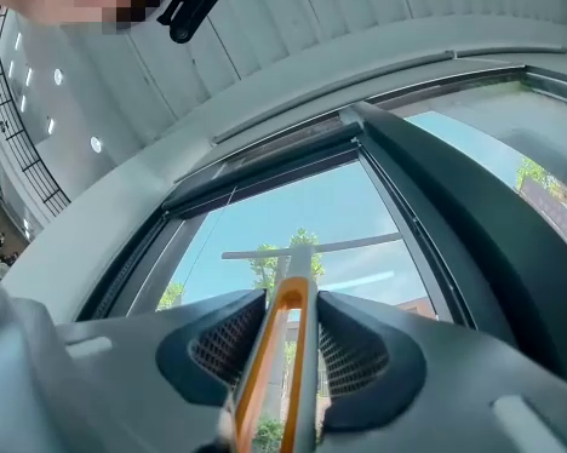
Depth check: is pixel (387, 99) in front of pixel (238, 72) from the camera's point of view?
yes
What's the depth of pixel (253, 35) in this frame, in inches? Roughly is fine.
about 35 inches
Estimate the real-world distance between pixel (259, 58) and pixel (410, 207). In inches, please. Roughly is fine.
about 59 inches
